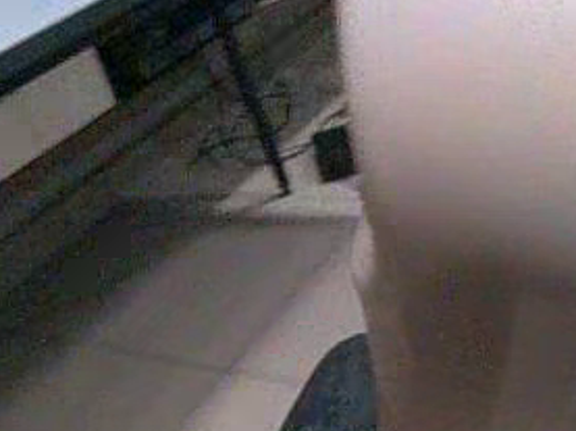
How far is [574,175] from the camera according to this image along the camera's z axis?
0.05 meters

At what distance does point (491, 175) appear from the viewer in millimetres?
54

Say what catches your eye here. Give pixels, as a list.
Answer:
- pale pink handle (566, 305)

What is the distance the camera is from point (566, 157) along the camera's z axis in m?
0.05

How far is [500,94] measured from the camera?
0.05 meters

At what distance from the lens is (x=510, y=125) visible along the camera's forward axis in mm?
54
